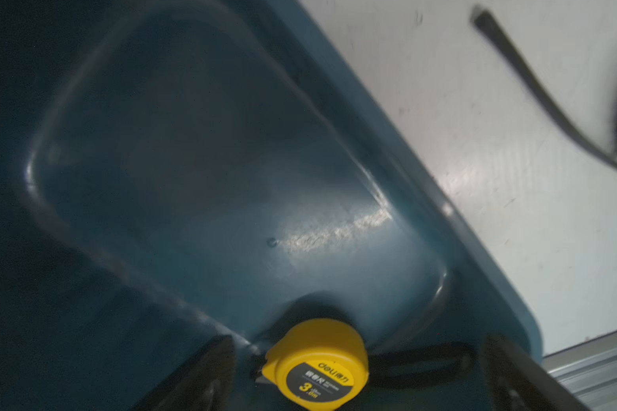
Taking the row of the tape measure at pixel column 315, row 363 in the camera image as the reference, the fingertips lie above it.
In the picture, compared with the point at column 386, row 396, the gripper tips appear higher.
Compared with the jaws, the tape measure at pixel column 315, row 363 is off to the left.
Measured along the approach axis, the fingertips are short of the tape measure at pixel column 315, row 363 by 3 centimetres.
